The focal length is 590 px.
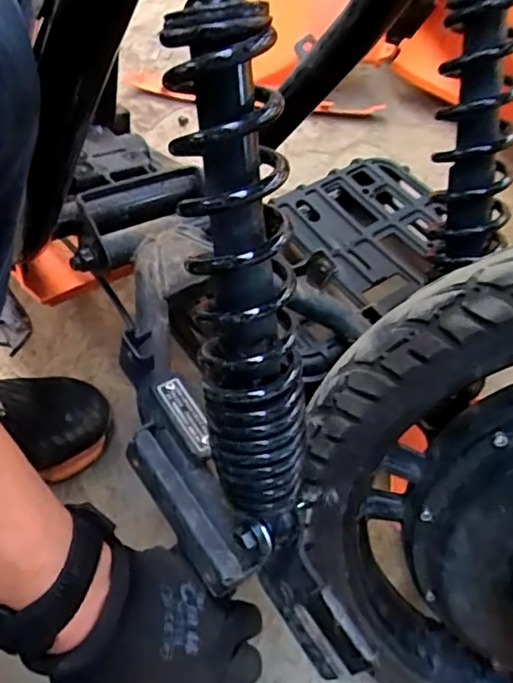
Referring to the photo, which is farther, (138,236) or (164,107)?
(164,107)

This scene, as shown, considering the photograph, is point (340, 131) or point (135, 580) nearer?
point (135, 580)

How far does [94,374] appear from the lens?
607mm

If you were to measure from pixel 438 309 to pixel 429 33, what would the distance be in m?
0.688

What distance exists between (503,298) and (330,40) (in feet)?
0.750

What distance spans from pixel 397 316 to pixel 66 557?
0.683ft

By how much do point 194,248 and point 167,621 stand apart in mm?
276

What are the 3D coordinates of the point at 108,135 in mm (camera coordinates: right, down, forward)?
(-130, -182, 509)

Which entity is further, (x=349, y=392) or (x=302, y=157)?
(x=302, y=157)

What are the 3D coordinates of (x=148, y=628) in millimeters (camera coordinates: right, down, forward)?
(-57, 150, 306)

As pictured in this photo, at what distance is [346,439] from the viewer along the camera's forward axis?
0.340 meters

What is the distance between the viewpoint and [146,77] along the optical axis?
857 millimetres

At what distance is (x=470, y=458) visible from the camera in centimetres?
34.6

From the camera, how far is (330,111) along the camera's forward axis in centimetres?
83.6

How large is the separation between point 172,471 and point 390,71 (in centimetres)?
72.2

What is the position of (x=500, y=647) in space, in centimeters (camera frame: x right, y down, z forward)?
(15.5, 19.5, 38.9)

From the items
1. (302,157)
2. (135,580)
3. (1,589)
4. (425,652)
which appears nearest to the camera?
(1,589)

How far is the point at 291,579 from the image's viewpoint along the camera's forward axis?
337mm

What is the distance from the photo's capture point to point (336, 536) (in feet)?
1.236

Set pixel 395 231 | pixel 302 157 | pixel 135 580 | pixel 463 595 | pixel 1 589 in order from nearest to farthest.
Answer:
pixel 1 589 < pixel 135 580 < pixel 463 595 < pixel 395 231 < pixel 302 157

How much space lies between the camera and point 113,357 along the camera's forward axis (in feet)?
2.041

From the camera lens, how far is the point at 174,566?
346 millimetres

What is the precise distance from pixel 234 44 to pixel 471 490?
0.269m
